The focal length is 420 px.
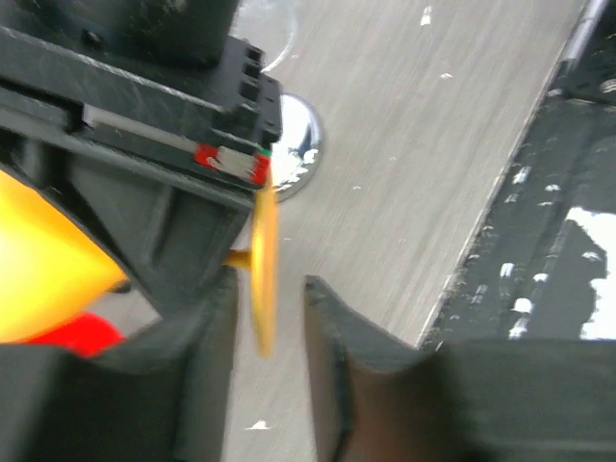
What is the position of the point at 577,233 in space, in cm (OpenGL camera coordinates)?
(23.8, -0.2, -38.6)

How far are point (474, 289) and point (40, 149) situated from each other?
14.83 inches

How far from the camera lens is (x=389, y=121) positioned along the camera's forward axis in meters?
0.479

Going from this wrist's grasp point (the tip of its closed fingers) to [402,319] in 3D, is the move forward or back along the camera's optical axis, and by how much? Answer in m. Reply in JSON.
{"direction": "forward", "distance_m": 0.261}

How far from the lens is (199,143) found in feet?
0.351

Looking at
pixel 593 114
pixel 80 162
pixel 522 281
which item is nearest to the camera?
pixel 80 162

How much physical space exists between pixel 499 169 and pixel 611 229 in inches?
4.17

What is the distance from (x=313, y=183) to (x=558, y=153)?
0.244 metres

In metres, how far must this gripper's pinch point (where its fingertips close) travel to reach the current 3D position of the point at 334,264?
0.302

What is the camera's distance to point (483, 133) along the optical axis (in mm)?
442

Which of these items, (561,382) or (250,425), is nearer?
(561,382)

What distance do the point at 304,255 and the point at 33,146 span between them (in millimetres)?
364

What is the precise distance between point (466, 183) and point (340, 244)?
0.463 ft

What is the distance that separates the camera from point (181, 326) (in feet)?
0.296

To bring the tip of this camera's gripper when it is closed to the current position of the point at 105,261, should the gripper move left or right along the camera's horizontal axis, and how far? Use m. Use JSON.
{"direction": "left", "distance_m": 0.061}

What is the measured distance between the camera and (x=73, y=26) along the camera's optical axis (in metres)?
0.089

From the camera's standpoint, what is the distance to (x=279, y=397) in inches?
16.59

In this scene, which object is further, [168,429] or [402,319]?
[402,319]

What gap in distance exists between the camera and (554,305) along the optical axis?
37.4 cm

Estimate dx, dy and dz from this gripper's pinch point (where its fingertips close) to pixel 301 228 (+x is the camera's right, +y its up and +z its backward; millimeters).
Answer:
(7, 21, -323)

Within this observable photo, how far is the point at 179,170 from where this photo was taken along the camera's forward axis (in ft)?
0.364

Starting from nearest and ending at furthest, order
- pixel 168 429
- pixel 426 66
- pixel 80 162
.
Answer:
pixel 168 429
pixel 80 162
pixel 426 66

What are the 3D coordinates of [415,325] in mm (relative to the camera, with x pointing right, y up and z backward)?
(101, -90, -404)

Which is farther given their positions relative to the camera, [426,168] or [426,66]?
[426,66]

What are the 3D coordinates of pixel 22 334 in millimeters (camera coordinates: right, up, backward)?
(-108, -39, -148)

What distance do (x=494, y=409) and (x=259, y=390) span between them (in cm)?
43.0

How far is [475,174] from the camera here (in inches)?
16.97
